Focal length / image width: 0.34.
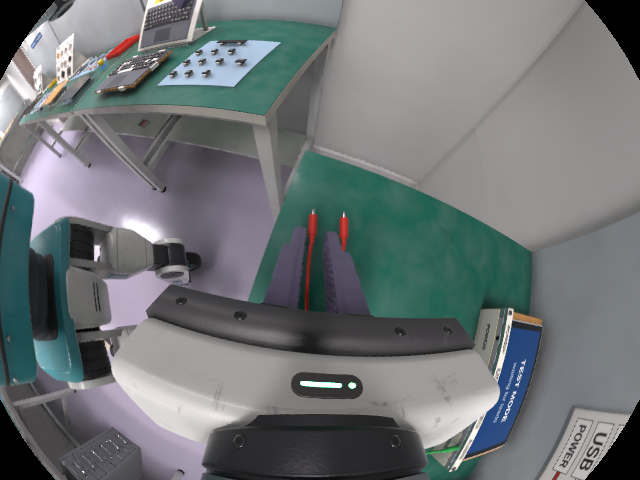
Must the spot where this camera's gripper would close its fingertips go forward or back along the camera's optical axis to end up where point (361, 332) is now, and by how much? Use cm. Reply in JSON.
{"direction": "back", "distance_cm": 13.8}

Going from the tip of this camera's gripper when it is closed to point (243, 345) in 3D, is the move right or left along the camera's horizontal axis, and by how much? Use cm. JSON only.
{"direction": "left", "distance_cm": 1.8}

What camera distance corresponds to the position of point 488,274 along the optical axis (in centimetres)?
29.0

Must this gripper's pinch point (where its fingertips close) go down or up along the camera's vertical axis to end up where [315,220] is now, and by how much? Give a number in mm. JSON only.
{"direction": "up", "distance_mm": 25}

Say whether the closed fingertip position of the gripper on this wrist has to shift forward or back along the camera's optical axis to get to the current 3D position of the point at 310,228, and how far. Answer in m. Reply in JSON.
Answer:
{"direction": "forward", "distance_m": 0.055}

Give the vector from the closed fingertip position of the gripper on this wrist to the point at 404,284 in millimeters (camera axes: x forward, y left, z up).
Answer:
(61, -118, -59)

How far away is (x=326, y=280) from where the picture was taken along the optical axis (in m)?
0.151

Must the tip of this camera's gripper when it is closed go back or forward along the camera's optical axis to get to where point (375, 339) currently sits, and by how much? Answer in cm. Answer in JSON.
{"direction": "back", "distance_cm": 14.1}

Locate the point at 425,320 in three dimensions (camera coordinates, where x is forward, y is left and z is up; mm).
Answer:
(80, -45, -34)

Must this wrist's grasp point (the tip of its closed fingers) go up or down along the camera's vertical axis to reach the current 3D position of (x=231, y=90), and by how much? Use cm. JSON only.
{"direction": "up", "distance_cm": 29.6}

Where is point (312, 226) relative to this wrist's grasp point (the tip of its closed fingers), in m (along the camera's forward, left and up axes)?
(0.056, 0.004, 0.017)

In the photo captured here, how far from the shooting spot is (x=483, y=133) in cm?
59.3

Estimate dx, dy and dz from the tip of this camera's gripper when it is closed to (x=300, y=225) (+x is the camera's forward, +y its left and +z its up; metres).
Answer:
(0.065, 0.020, 0.019)

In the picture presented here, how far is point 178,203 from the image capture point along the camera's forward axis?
106.4 cm

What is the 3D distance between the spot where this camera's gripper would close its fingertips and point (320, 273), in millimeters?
66

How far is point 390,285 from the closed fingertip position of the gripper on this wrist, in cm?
12.7

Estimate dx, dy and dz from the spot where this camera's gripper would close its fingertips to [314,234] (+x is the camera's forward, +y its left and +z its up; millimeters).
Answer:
(55, 2, 8)

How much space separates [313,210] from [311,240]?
0.040 m
